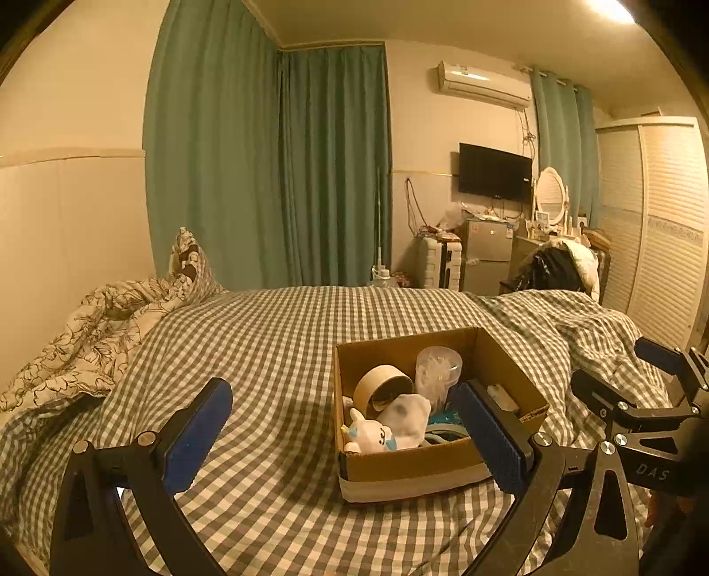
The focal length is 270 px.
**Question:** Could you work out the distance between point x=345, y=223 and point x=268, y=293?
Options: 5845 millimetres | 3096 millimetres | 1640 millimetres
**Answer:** 1640 millimetres

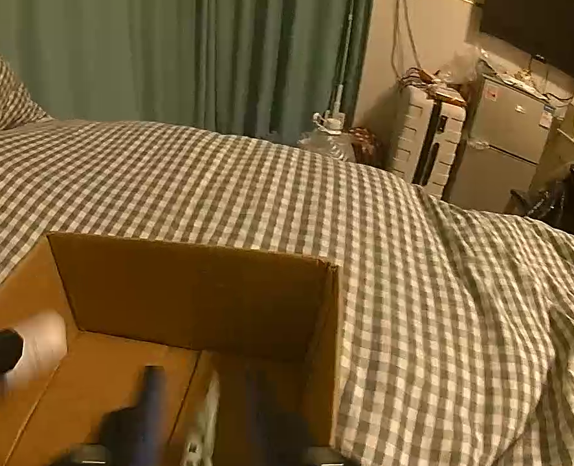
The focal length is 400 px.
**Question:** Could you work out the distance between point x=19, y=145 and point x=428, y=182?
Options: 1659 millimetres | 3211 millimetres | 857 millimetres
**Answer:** 1659 millimetres

